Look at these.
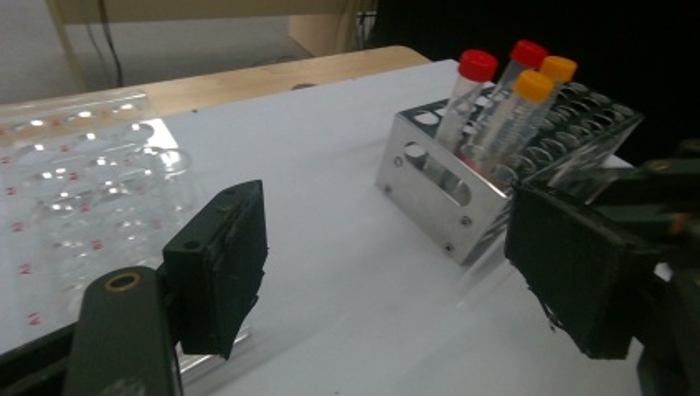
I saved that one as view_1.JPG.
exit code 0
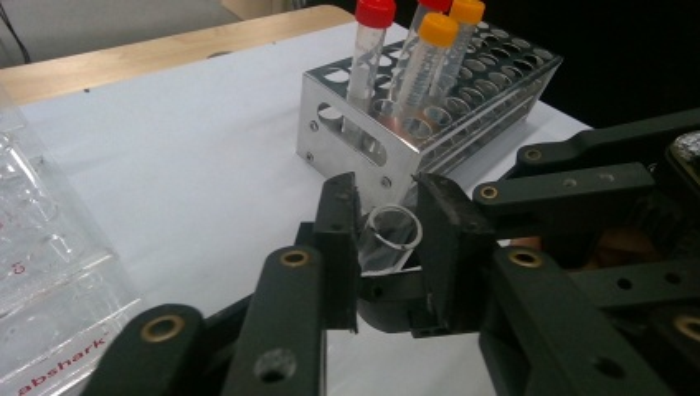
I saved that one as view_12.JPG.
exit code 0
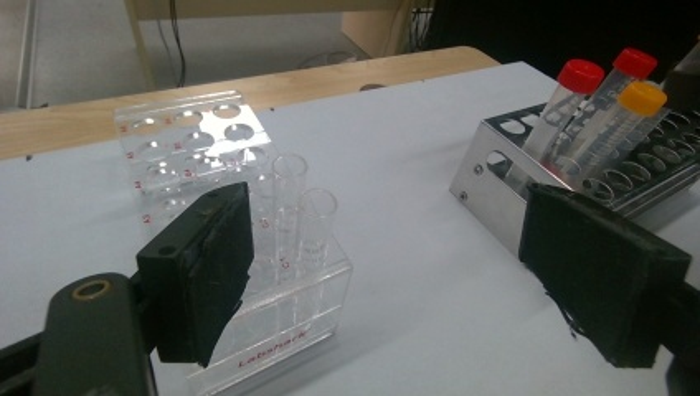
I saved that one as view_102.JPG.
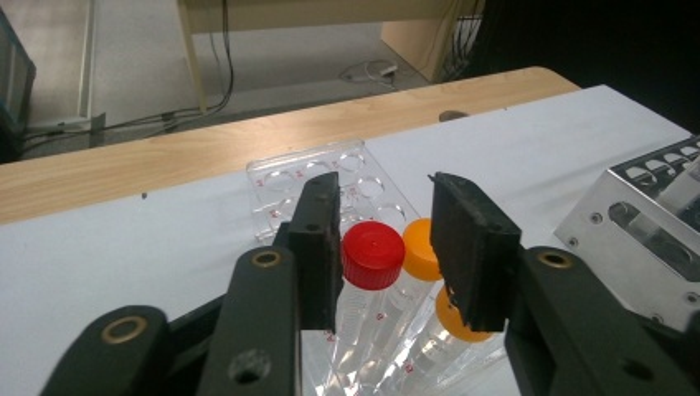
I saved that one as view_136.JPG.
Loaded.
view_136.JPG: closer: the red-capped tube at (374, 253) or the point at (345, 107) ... the red-capped tube at (374, 253)
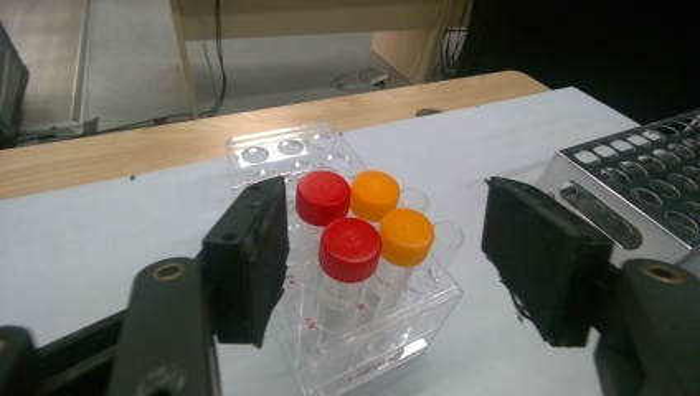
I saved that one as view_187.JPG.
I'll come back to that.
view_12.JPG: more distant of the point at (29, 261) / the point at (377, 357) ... the point at (377, 357)
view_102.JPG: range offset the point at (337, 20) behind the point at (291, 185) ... 226 cm
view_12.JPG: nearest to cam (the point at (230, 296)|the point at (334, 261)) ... the point at (334, 261)
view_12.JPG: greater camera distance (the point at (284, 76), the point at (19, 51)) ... the point at (19, 51)
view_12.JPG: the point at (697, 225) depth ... 9 cm
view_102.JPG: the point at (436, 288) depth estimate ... 24 cm
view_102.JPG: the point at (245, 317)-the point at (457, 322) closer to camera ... the point at (245, 317)
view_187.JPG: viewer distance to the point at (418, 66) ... 187 cm
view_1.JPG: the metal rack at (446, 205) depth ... 26 cm
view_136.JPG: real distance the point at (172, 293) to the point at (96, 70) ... 194 cm
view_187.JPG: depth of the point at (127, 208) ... 28 cm
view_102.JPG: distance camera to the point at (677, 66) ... 22 cm
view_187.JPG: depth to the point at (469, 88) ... 55 cm
